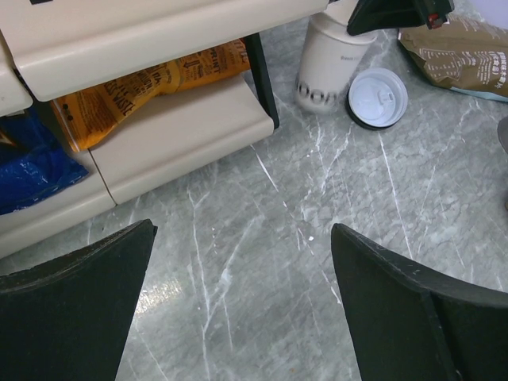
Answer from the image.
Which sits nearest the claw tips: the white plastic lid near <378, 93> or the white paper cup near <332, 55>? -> white paper cup
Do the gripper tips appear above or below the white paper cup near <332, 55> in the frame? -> below
